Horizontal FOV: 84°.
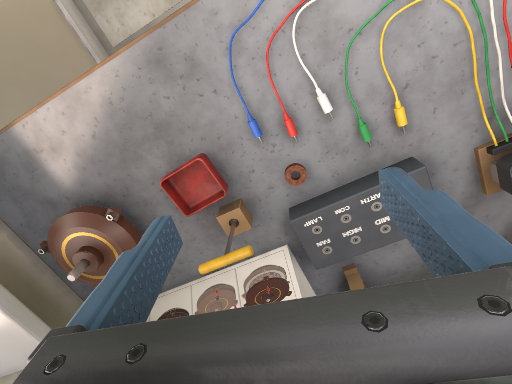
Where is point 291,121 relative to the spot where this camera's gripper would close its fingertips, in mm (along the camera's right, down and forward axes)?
(43, -112, 259)

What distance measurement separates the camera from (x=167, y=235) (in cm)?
14.8

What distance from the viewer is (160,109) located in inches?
16.72

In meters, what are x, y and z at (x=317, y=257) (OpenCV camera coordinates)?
(0.103, 0.109, 0.472)

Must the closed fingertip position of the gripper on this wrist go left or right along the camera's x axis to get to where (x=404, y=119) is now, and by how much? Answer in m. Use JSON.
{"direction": "right", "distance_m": 0.201}

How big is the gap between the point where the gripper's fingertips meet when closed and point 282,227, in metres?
0.357

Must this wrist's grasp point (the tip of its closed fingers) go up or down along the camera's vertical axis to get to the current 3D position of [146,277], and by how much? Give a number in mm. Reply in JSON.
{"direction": "down", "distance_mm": 28}

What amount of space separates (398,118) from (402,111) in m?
0.011

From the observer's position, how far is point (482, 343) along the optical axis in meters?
0.045

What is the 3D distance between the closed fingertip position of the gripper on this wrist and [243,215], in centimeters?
30.8

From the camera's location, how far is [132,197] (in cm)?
49.3

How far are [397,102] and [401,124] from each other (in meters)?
0.032

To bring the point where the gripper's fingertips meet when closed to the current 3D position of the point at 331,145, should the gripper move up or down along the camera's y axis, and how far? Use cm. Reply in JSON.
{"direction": "up", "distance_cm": 8.1}

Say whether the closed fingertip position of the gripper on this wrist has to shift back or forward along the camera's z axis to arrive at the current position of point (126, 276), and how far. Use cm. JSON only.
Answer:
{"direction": "back", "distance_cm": 3.9}

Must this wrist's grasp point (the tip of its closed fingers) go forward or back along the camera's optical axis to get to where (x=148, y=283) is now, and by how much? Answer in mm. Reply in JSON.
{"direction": "back", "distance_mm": 30}

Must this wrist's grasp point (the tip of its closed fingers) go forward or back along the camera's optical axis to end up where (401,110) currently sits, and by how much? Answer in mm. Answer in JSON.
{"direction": "forward", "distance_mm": 243}

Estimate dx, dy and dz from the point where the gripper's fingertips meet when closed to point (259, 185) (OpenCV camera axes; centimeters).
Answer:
(-0.3, -2.0, 31.8)

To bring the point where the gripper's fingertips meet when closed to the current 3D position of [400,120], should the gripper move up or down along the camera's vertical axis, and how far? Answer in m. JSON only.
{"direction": "up", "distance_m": 0.111}

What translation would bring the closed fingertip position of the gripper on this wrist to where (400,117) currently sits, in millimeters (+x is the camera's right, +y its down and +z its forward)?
(195, -115, 247)
